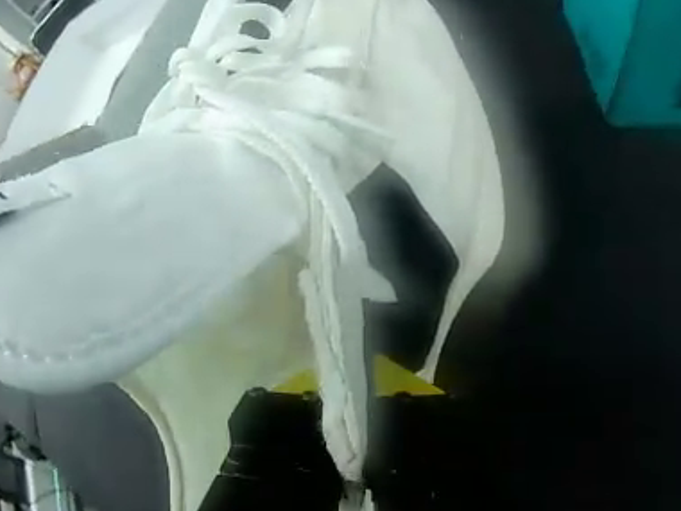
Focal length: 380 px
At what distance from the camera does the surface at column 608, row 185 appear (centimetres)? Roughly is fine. roughly 19 centimetres
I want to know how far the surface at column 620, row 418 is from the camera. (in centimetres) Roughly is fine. roughly 16 centimetres
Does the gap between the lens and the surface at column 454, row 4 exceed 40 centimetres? no
